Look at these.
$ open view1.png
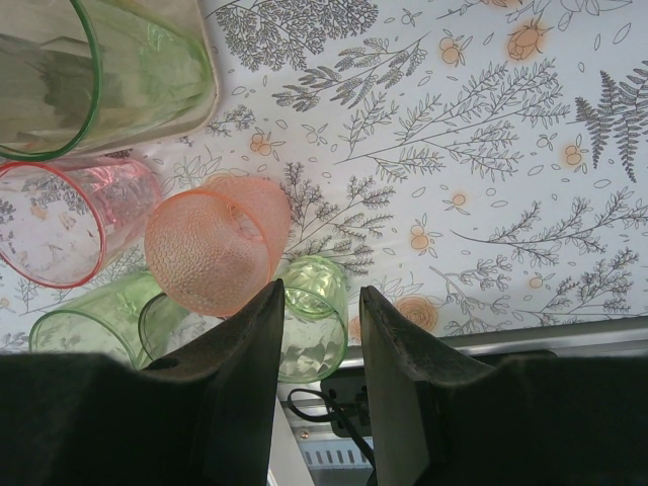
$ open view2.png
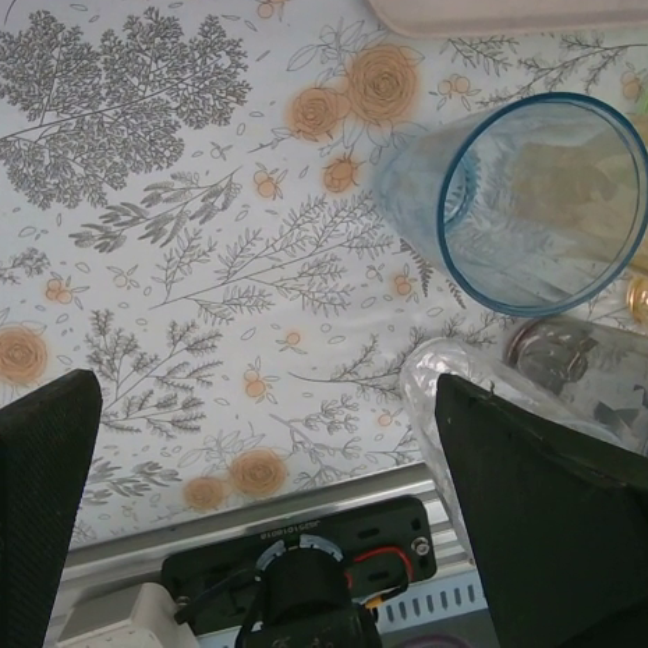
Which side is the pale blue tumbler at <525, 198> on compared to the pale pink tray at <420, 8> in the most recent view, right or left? right
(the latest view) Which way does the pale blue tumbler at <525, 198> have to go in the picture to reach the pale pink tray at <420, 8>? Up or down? up
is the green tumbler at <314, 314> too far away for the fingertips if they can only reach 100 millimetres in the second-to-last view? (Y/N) Y
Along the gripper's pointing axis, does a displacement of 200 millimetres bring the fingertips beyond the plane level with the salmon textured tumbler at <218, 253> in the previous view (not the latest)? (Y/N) Y
